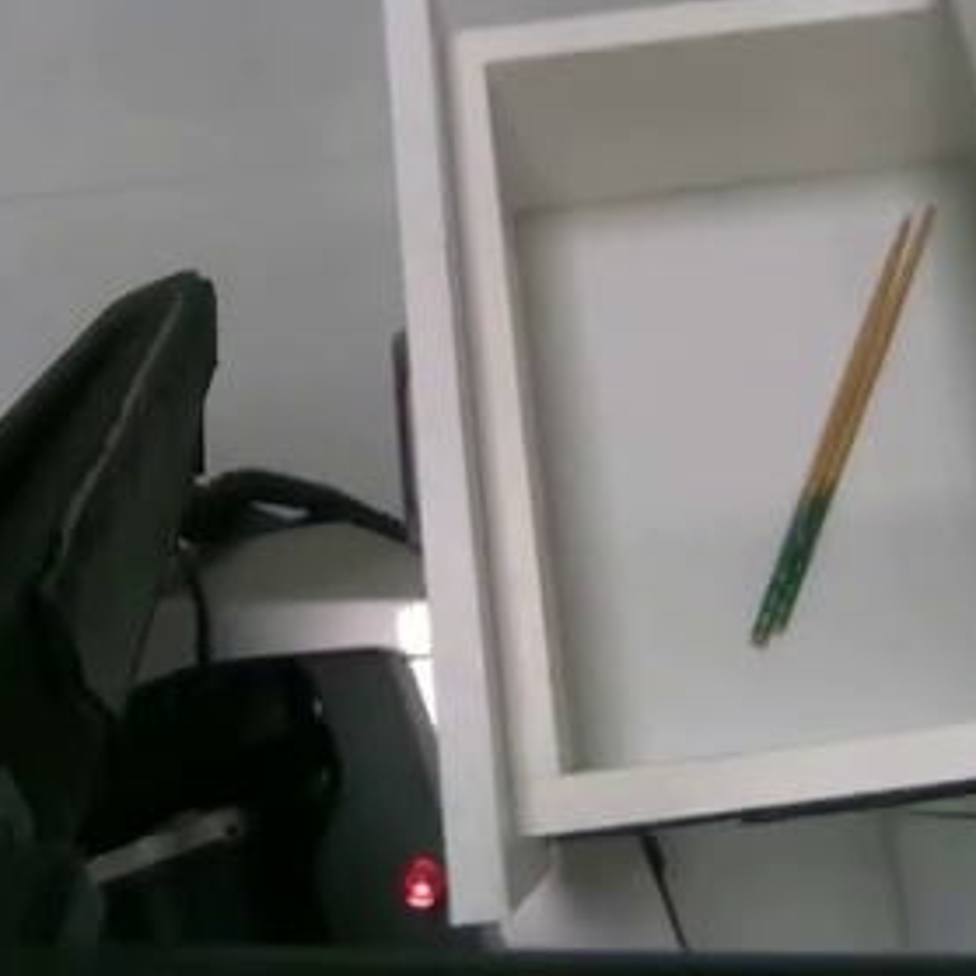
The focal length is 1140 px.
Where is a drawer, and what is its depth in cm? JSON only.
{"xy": [669, 159], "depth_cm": 54.2}
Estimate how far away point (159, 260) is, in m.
1.025
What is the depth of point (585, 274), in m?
0.567
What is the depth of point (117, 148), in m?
1.058
